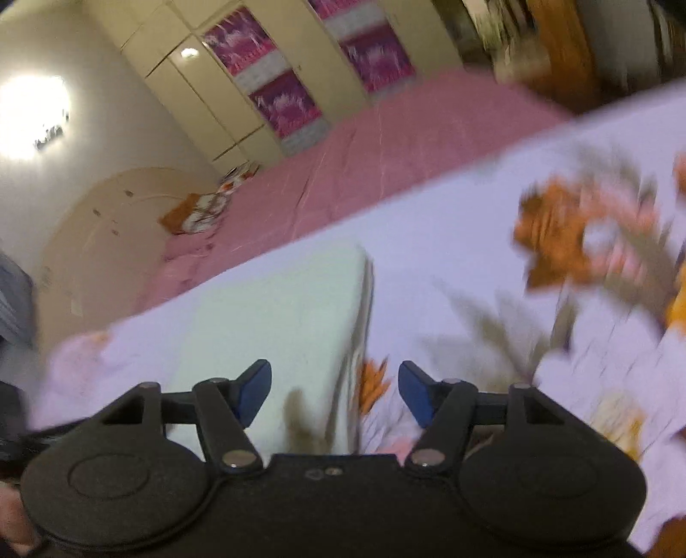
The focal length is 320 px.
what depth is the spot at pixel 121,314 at roughly 1.32 meters
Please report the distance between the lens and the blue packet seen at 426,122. not in the image
